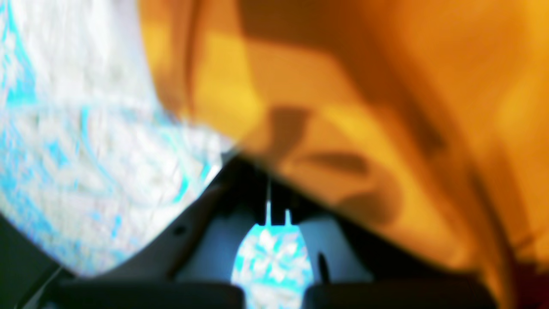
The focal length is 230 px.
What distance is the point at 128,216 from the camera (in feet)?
0.761

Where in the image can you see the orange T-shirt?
(364, 107)

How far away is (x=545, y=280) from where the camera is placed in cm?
11.5

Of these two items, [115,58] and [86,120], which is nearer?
[115,58]

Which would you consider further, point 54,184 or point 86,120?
point 54,184

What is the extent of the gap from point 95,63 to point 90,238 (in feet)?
0.873

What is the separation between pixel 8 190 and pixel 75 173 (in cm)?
18.6

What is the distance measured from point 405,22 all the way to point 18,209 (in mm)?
502

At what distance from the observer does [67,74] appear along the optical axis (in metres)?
0.148

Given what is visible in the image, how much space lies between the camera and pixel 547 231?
0.103m

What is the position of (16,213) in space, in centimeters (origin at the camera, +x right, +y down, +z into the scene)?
(-39.3, 8.5, 34.1)

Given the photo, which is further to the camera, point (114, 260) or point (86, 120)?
point (114, 260)

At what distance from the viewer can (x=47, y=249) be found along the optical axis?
0.401 metres

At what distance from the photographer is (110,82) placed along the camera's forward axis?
139 mm

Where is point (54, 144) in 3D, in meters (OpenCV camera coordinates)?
(-0.195, -0.011, 0.200)

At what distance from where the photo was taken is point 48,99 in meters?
0.168

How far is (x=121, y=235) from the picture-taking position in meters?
0.263
